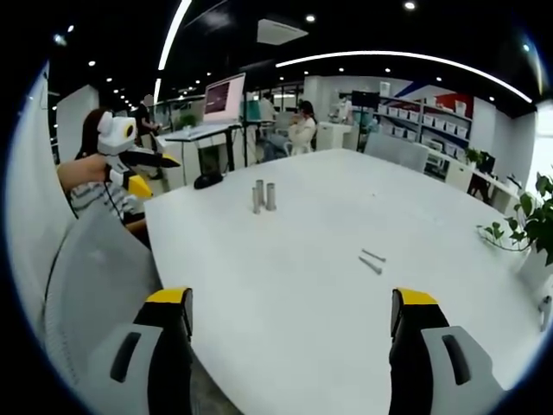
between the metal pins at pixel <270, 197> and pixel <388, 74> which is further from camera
That's pixel <388, 74>.
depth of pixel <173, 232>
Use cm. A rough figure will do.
About 35 cm.
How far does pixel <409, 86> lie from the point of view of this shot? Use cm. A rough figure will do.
It's 346 cm away.
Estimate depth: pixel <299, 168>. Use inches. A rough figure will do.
Roughly 29 in.
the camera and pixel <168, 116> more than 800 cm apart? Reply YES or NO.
NO
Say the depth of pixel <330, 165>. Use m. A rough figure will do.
Estimated at 0.80 m.
